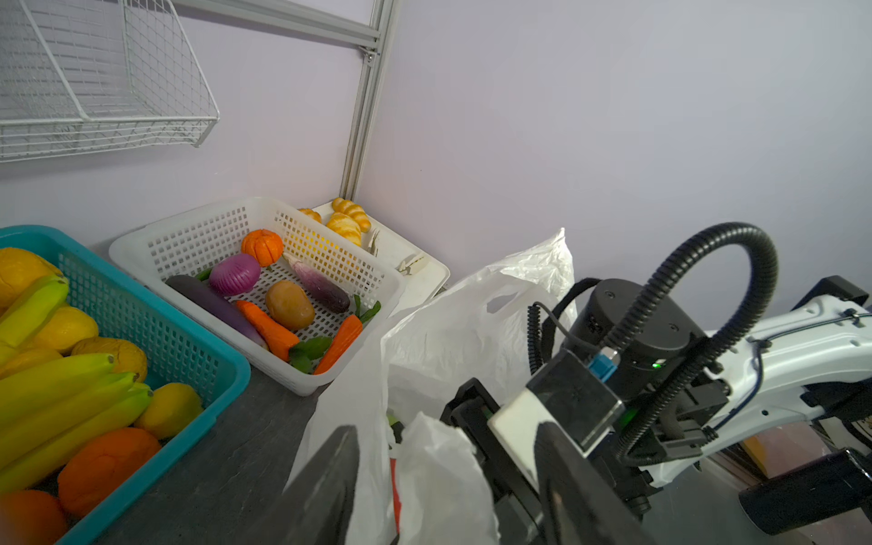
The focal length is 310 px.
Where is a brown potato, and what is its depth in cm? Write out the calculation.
Position in the image: (289, 305)
Edges: (275, 283), (302, 328)
Size in pixels = sqrt((302 - 275)^2 + (328 - 283)^2) = 52 px
Real size ≈ 8.4 cm
Distance = focal length * real size / size in pixels = 310 * 8.4 / 52 = 50.1 cm
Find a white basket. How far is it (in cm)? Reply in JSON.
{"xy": [189, 241], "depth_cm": 49.3}
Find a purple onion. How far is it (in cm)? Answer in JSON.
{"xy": [234, 275], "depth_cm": 49.2}
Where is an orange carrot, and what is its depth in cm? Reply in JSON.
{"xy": [279, 339], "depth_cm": 46.2}
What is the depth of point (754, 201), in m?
0.520
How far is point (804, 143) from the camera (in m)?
0.471
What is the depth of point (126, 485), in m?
0.251
